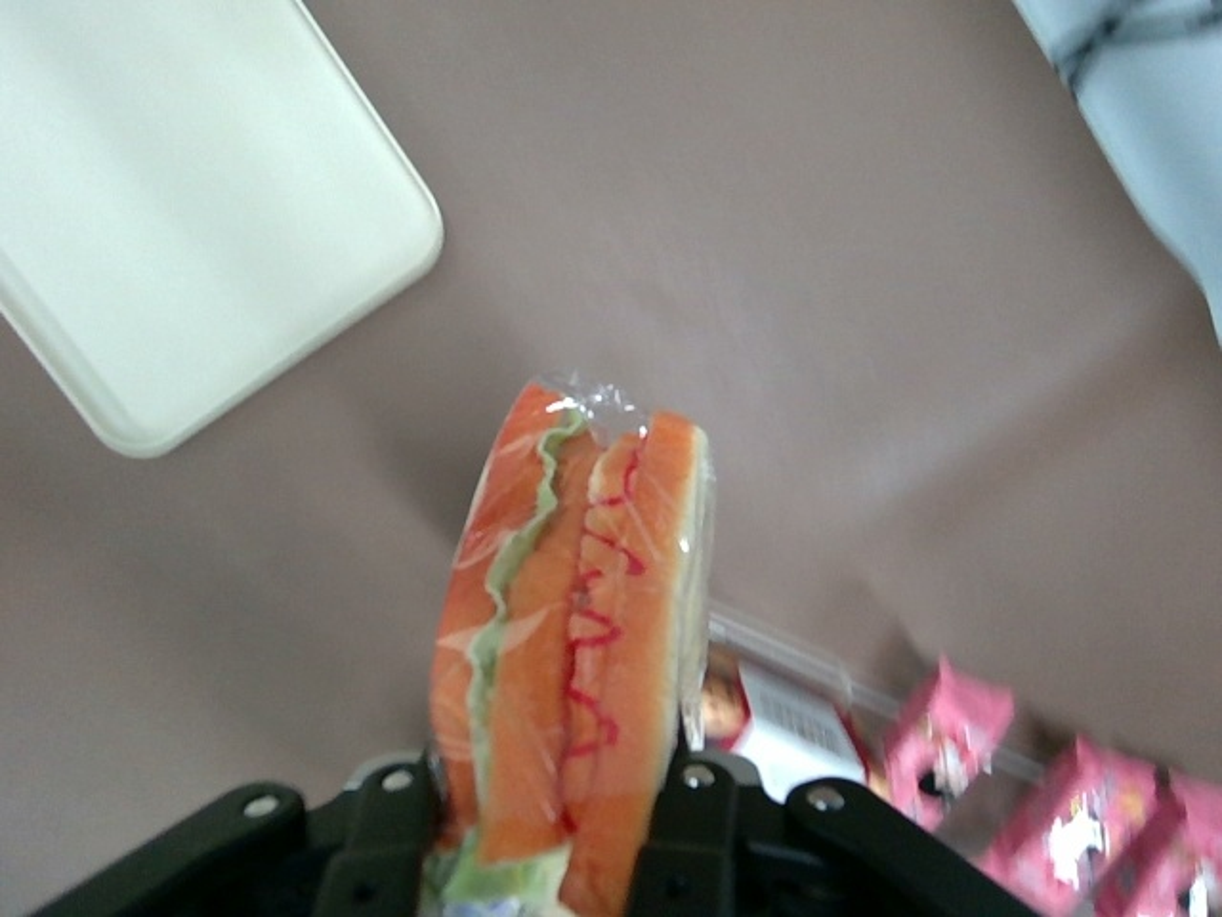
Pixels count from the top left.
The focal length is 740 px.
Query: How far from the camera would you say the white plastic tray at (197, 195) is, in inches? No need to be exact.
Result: 18 in
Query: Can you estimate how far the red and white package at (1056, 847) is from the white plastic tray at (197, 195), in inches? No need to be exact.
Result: 27 in
